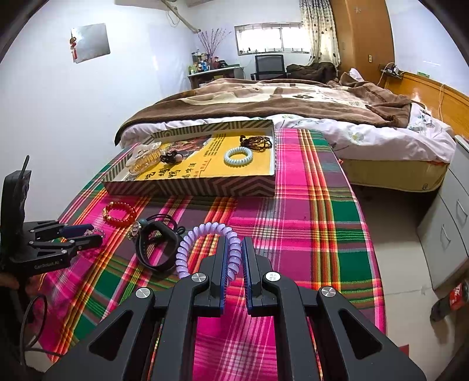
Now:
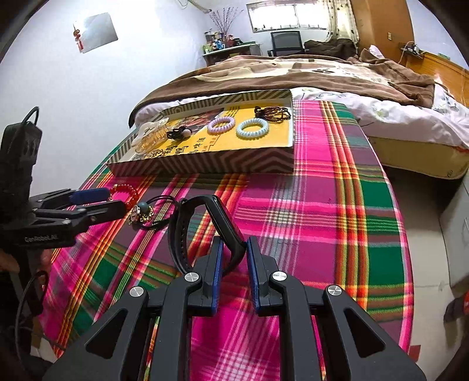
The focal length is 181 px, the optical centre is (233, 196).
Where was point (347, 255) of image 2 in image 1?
[320, 259]
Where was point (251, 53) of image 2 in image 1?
[234, 76]
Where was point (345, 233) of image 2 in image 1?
[318, 242]
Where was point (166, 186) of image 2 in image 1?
[162, 206]
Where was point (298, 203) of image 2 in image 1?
[279, 221]
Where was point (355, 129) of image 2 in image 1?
[329, 155]
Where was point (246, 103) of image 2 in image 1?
[231, 131]
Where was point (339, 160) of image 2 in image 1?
[314, 184]
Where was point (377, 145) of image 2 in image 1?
[353, 167]
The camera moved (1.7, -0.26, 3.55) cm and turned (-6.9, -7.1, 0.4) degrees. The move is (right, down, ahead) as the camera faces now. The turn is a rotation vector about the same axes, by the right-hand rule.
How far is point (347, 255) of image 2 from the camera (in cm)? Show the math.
Match in image 1: (320, 259)
Lens distortion: too large to triangulate
Estimated depth ≈ 11.7 cm
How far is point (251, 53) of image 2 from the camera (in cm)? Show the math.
Match in image 1: (234, 76)
Lens distortion: too large to triangulate
Estimated depth ≈ 186.2 cm
